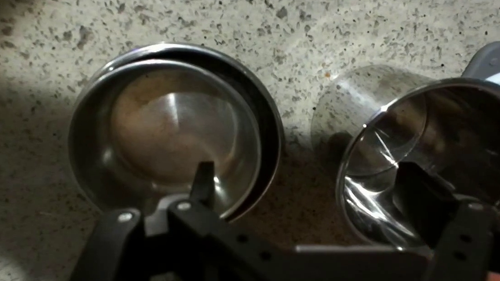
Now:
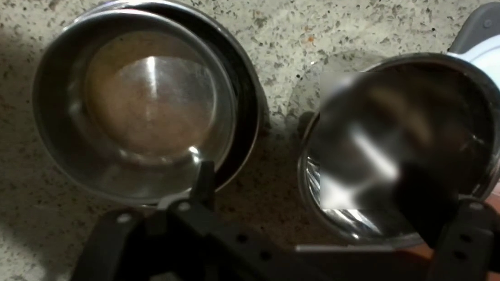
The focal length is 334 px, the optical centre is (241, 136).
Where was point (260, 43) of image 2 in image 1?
[279, 79]
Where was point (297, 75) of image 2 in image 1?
[313, 108]
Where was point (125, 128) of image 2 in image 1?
[149, 158]
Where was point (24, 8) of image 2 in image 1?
[53, 47]
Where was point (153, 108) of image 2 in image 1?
[176, 140]
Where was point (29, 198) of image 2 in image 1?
[53, 223]
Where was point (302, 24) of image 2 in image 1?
[319, 61]
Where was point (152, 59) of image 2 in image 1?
[175, 95]
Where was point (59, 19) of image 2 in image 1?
[87, 57]
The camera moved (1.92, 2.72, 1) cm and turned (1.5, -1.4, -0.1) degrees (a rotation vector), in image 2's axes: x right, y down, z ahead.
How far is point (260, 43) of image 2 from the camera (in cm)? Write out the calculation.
In image 1: (279, 79)
Lens distortion: small
Corrected for the turn = (279, 79) rotated by (-1.5, 1.4, 0.1) degrees = (287, 88)
Disparity in y = 88 - 43 = 45 px
Pixels from centre = 88 - 136 = -48 px
Depth = (focal length × move down - pixels from centre × move ahead) / disparity = (334 × 2.72 - (-48) × 1) / 45 = (908.48 - (-48)) / 45 = 956.48 / 45 = 21.3 cm
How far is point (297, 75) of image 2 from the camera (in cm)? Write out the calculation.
In image 1: (313, 108)
Lens distortion: small
Corrected for the turn = (313, 108) rotated by (-1.5, 1.4, 0.1) degrees = (321, 117)
Disparity in y = 117 - 75 = 42 px
Pixels from centre = 117 - 136 = -19 px
Depth = (focal length × move down - pixels from centre × move ahead) / disparity = (334 × 2.72 - (-19) × 1) / 42 = (908.48 - (-19)) / 42 = 927.48 / 42 = 22.1 cm
